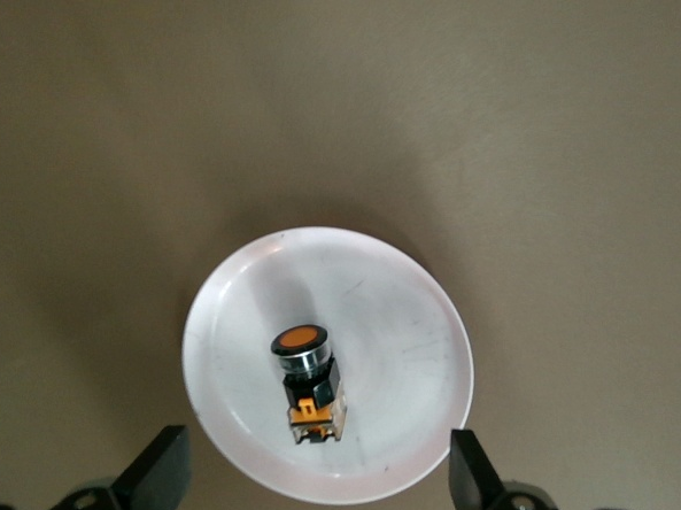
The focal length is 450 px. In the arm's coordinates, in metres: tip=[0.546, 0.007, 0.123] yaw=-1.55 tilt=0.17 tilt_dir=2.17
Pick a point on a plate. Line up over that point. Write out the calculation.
Plate: at (400, 344)
Where the gripper would land: (361, 330)
Offset right in the picture ≈ 0.025 m
Offset up in the picture ≈ -0.009 m
Picture right, in the arm's axes = (cos(yaw), sin(yaw)) = (cos(-1.55), sin(-1.55)) = (0.021, -1.000)
Picture up, in the arm's axes = (-sin(yaw), cos(yaw)) = (1.000, 0.021)
Move = offset right × picture right + offset up × picture up = 0.025 × (0.021, -1.000) + (-0.009) × (1.000, 0.021) = (-0.008, -0.025) m
New position = tip + move = (0.546, 0.007) + (-0.008, -0.025) = (0.538, -0.018) m
Distance to move = √((-0.008)² + (-0.025)²) = 0.026 m
Lined up before moving (within 0.02 m)? 0.026 ≥ 0.02, so no
